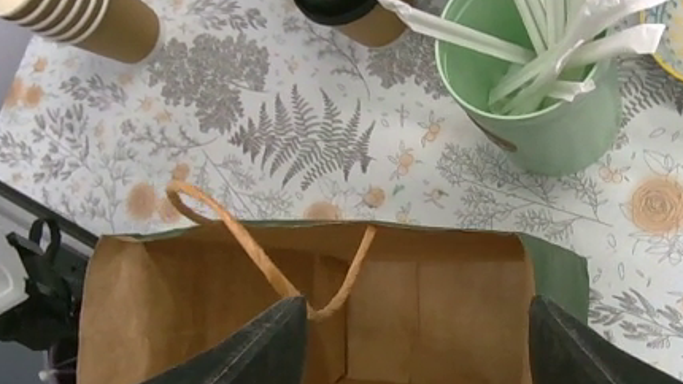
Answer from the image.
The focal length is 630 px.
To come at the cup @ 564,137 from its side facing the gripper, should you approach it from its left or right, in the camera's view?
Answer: left
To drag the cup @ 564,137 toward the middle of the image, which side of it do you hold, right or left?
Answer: left
